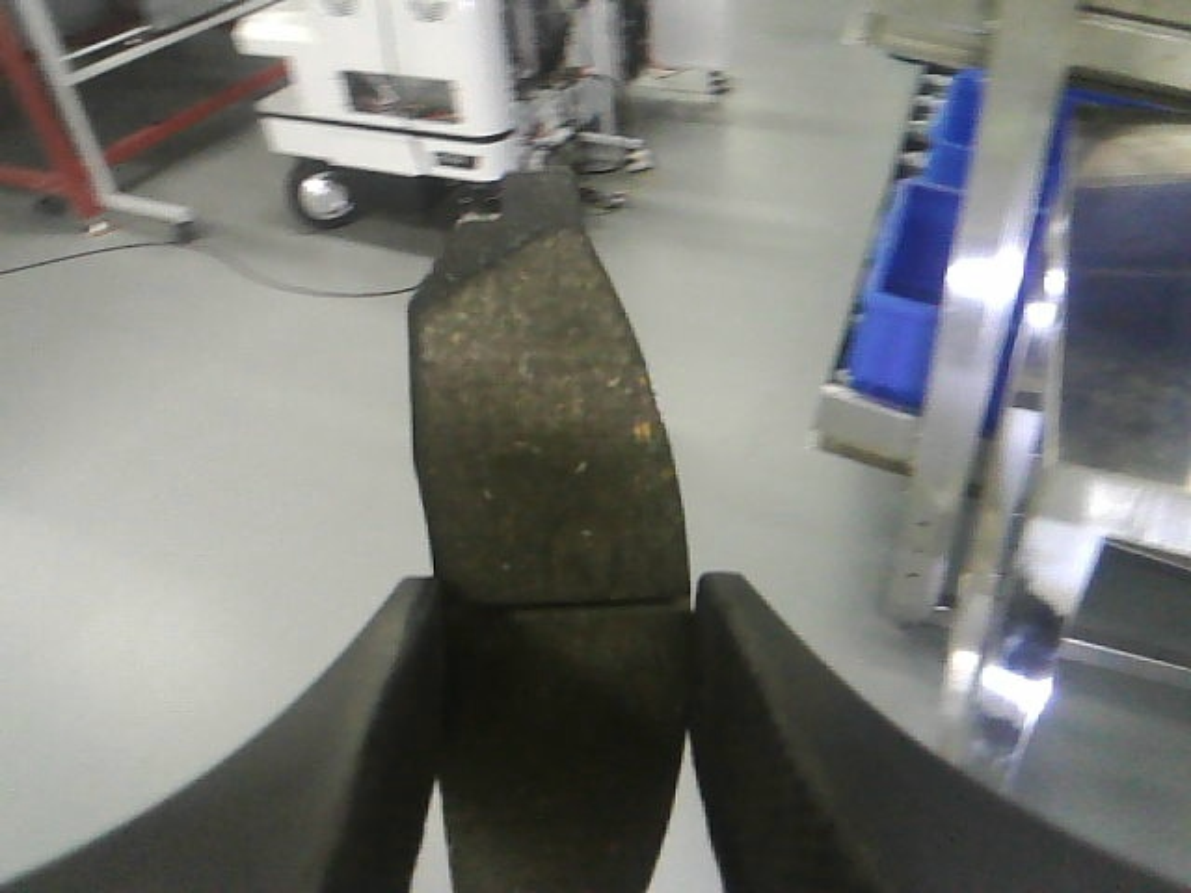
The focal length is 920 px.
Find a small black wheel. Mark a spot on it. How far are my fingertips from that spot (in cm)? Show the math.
Where the fingertips would meet: pixel (574, 641), depth: about 12.0 cm
Small black wheel: pixel (321, 190), depth: about 234.5 cm
Forward = object depth - fingertip depth = 234.5 - 12.0 = 222.5 cm
Right of the fingertips: about -63.9 cm
Down from the fingertips: about -59.1 cm
Total distance = sqrt(forward^2 + right^2 + down^2) = sqrt(222.5^2 + (-63.9)^2 + (-59.1)^2) = 238.9 cm
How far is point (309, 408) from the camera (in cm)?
182.3
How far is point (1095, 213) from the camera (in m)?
0.668
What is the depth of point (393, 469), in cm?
166.3
